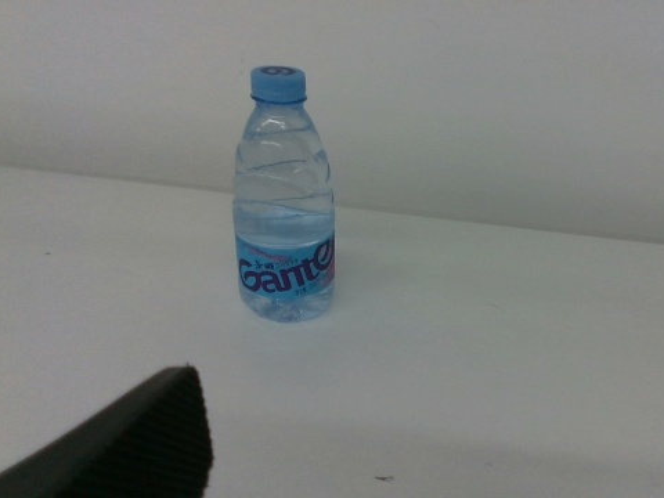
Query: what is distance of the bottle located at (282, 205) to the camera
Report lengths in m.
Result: Approx. 0.384 m
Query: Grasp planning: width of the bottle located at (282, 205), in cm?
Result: Approx. 6.0 cm
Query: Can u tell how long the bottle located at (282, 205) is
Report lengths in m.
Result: Approx. 0.163 m
